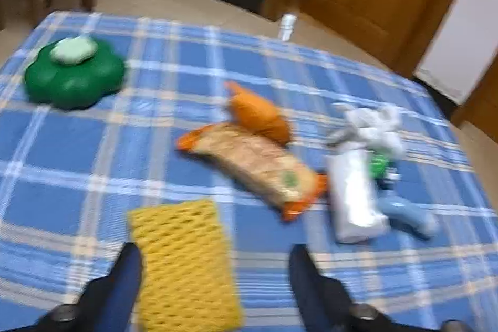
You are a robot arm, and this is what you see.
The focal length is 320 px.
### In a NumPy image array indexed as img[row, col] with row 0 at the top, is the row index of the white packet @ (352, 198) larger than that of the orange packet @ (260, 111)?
Yes.

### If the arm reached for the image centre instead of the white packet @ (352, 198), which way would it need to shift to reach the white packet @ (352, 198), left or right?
Right.

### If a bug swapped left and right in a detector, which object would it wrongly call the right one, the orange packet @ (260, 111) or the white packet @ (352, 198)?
The orange packet.

